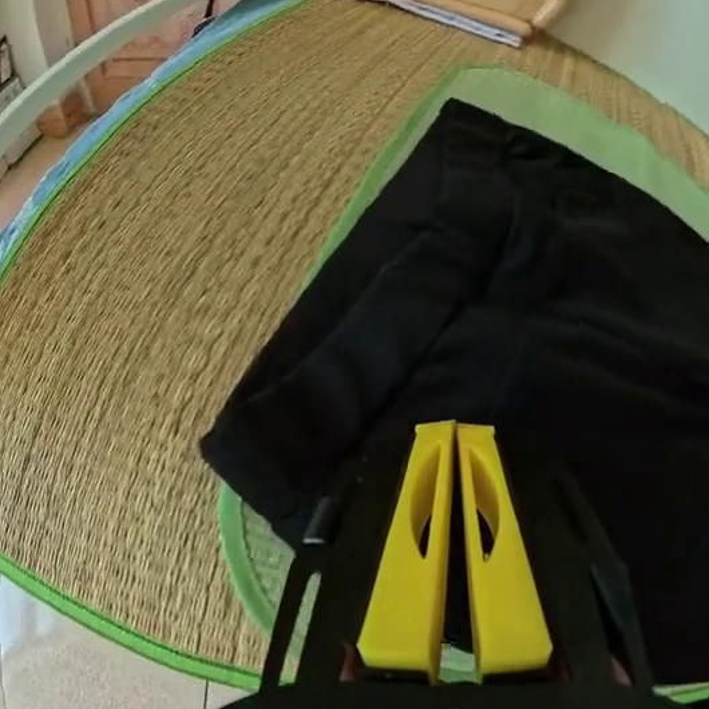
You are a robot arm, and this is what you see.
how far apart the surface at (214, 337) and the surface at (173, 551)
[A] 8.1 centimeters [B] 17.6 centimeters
[B] 17.6 centimeters
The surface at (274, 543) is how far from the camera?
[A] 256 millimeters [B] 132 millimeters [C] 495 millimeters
[A] 256 millimeters
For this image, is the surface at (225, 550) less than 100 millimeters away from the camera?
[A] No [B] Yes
[A] No
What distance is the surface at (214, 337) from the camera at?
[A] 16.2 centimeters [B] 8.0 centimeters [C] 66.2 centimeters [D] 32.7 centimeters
[D] 32.7 centimeters
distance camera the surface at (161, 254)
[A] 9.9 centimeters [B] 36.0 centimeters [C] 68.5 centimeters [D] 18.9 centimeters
[B] 36.0 centimeters
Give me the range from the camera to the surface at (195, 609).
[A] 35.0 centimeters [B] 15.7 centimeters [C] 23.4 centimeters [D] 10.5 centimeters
[C] 23.4 centimeters
